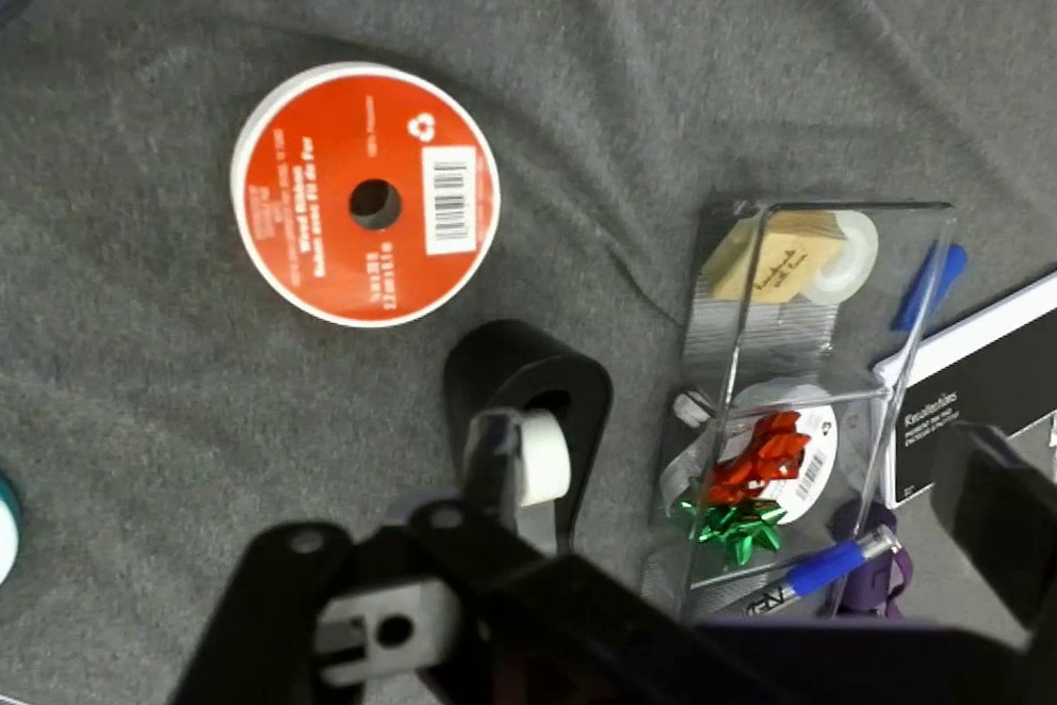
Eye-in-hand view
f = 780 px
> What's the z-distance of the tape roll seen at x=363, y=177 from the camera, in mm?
Roughly 292 millimetres
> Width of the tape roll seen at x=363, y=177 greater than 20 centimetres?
No
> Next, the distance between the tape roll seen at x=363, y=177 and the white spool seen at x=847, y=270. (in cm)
Roughly 26.5 centimetres
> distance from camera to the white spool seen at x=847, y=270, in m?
Roughly 0.429 metres
